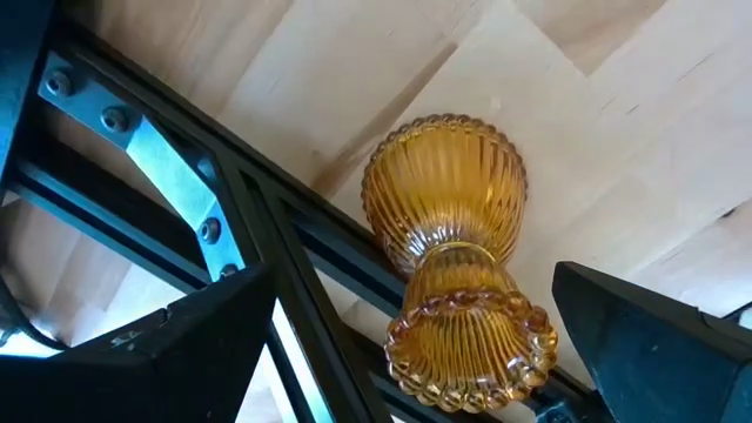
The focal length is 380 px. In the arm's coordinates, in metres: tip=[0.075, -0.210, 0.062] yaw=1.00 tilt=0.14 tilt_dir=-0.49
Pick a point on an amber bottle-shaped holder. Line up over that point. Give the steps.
Amber bottle-shaped holder: pixel (471, 340)
Where the gripper would land: (413, 282)
Error right in the image ≈ 0.013 m
Error up in the image ≈ -0.005 m
Image right, in the arm's axes = (cos(yaw), sin(yaw)) = (cos(1.00), sin(1.00)) = (0.540, 0.841)
Image up, in the arm's axes = (-sin(yaw), cos(yaw)) = (-0.841, 0.540)
Move = error right × image right + error up × image up = 0.013 × (0.540, 0.841) + (-0.005) × (-0.841, 0.540) = (0.011, 0.008) m
Goal = tip + move = (0.075, -0.210) + (0.011, 0.008) = (0.086, -0.202) m
Length of the move = √(0.011² + 0.008²) = 0.014 m
Lined up to begin with (within 0.02 m)? 0.014 < 0.02, so yes
